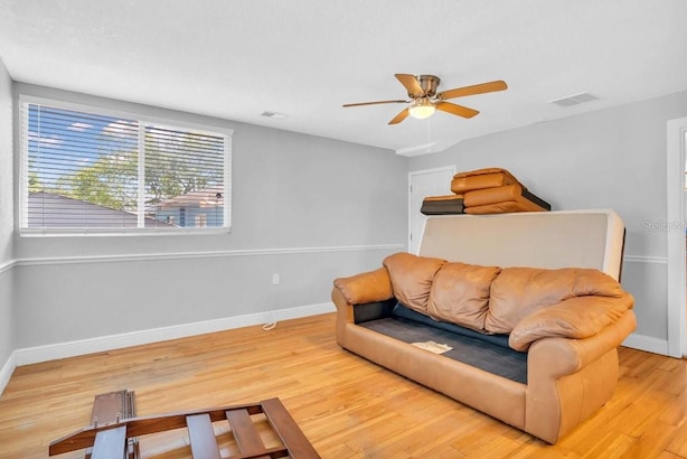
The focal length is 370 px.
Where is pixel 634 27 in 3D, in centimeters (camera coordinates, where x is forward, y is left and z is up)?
(213, -168, 117)

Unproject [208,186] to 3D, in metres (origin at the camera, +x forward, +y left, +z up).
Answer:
(3.95, 1.45, 0.46)

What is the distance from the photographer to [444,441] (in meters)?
2.00

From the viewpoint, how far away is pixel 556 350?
189cm

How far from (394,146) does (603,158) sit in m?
2.52

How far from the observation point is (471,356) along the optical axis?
248 cm

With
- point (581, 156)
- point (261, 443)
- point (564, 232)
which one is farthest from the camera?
point (581, 156)

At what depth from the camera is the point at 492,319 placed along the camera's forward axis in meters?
2.66

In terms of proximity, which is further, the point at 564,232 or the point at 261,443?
the point at 564,232

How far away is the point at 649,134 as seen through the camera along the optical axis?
339 centimetres

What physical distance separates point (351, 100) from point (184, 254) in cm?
228

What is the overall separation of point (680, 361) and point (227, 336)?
4097 mm

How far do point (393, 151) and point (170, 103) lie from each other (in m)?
3.20

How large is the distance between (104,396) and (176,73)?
7.68 ft

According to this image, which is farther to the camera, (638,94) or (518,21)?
(638,94)

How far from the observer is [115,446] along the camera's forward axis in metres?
1.76

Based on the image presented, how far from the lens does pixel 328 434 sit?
206 cm

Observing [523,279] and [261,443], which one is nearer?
[261,443]

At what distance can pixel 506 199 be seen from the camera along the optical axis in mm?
3343

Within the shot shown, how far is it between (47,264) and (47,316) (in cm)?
44

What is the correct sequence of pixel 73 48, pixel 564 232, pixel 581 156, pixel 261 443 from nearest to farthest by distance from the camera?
pixel 261 443 → pixel 73 48 → pixel 564 232 → pixel 581 156

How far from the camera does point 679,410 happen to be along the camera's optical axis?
2329 millimetres

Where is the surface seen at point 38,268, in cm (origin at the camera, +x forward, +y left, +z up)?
(308, 256, -32)
